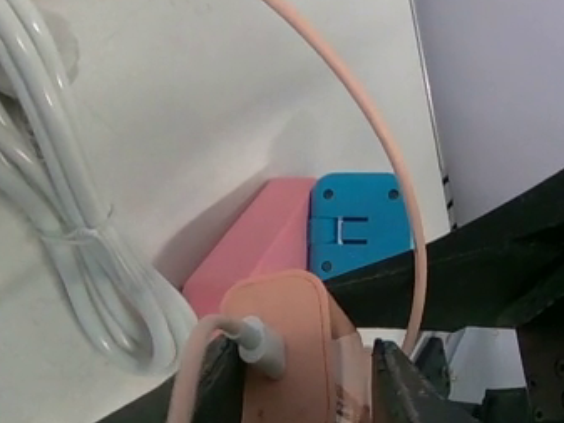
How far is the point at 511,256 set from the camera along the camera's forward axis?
0.166 metres

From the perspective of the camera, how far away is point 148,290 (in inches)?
10.22

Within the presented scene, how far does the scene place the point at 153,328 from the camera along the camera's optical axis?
0.870 feet

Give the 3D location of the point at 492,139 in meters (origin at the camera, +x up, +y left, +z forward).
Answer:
(0.077, -0.227, 0.698)

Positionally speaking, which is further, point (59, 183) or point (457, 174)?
point (457, 174)

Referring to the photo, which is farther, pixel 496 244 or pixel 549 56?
pixel 549 56

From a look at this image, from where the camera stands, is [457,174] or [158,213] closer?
[158,213]

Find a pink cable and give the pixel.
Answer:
(353, 86)

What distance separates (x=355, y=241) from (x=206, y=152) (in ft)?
0.305

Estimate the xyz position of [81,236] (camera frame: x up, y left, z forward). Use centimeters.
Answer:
(-1.0, 7.2, 24.3)

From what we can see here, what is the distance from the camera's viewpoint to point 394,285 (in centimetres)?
17.5

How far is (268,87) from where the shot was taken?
1.321 feet

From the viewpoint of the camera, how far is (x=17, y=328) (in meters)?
0.256

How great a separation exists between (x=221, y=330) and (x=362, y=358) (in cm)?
4.6

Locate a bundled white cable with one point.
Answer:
(35, 152)

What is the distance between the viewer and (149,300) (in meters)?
0.260

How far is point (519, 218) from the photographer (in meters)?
0.165

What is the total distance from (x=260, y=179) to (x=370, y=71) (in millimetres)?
176

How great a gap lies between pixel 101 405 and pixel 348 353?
0.560 ft
